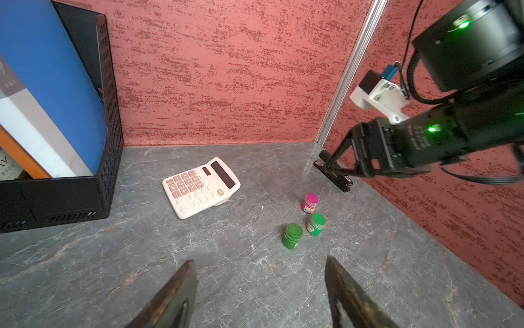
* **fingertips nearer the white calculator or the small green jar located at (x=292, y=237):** the small green jar
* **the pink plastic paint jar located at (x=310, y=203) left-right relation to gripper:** right
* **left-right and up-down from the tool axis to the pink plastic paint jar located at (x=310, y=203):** right: 124 millimeters / down: 203 millimeters
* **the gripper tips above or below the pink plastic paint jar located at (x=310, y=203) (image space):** below
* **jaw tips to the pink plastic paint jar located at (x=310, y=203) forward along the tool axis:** 303 millimeters
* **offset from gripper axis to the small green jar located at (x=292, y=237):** right: 63 millimeters / down: 197 millimeters
